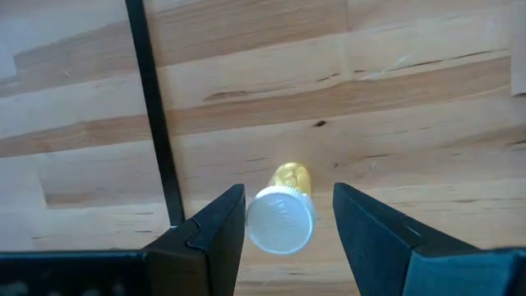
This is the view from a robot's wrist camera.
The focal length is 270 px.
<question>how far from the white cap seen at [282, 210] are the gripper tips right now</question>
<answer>10 mm</answer>
